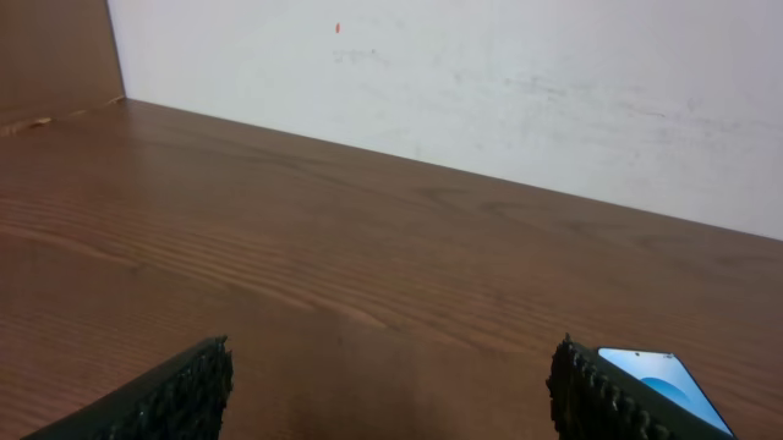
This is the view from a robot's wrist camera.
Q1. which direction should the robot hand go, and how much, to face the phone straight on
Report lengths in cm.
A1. right: 21.5 centimetres; down: 17.9 centimetres

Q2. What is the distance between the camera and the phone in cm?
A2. 32.2 centimetres

